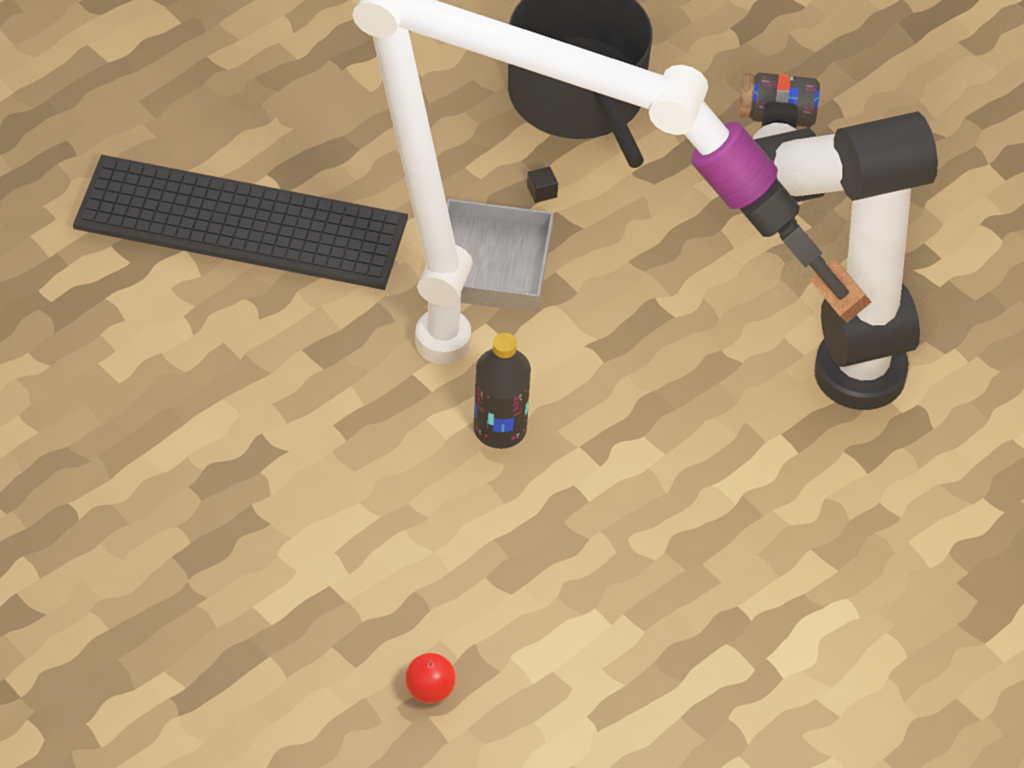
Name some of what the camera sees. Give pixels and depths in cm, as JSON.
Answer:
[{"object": "jar", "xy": [767, 92], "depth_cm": 420.9}, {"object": "tray", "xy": [502, 253], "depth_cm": 427.4}]

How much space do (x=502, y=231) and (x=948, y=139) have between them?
65.4 centimetres

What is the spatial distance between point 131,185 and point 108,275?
0.148m

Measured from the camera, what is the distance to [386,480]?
13.260ft

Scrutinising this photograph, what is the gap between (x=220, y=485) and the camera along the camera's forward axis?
13.214 feet

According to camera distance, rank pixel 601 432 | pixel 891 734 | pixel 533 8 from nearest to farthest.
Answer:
pixel 891 734 < pixel 601 432 < pixel 533 8

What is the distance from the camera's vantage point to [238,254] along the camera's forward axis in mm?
4242

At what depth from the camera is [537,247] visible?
428.2cm

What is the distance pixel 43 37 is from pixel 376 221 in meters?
0.590

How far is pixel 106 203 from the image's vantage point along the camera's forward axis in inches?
168.67

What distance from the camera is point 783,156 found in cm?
398.4

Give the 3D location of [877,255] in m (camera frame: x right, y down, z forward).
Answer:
(0.458, -0.161, 3.958)

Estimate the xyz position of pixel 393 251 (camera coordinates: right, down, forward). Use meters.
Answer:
(-0.160, -0.178, 4.255)

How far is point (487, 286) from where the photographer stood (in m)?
4.238

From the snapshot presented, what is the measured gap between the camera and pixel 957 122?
14.611 feet

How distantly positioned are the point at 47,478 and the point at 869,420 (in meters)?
1.066

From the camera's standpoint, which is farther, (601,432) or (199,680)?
(601,432)

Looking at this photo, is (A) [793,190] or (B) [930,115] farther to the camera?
(B) [930,115]
